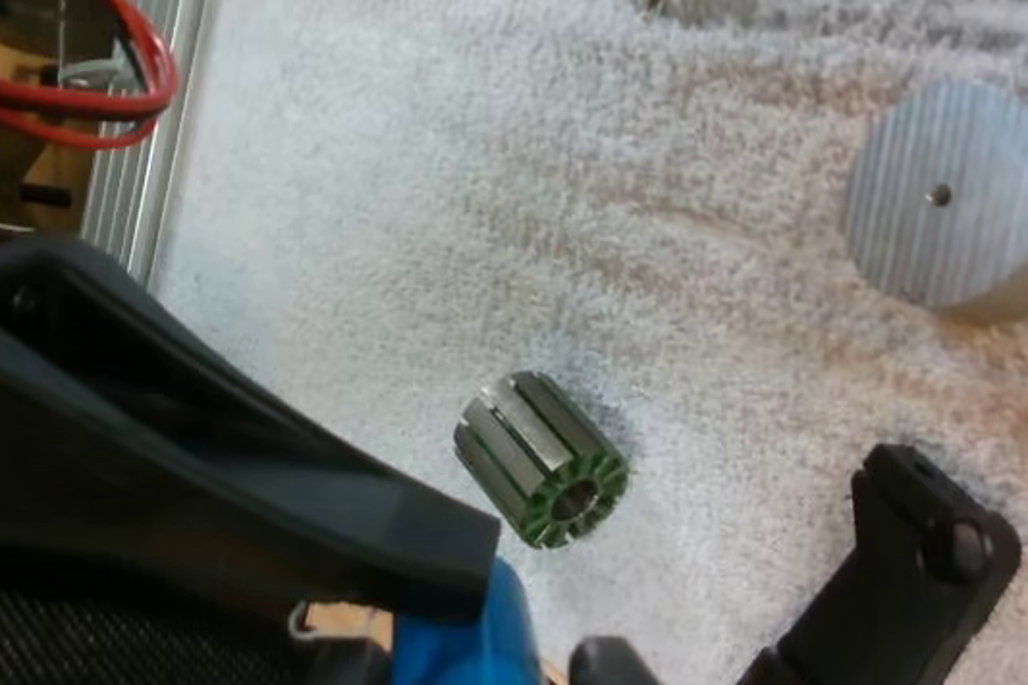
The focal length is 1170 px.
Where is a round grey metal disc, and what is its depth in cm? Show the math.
Pixel: (940, 174)
Endpoints: (937, 85), (937, 309)
Size in pixels = 309 - 85 = 224 px
True size ≈ 4.9 cm
Depth = focal length * true size / size in pixels = 1170 * 4.9 / 224 = 25.6 cm
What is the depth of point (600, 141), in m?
0.378
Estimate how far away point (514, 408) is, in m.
0.359
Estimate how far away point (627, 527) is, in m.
0.362
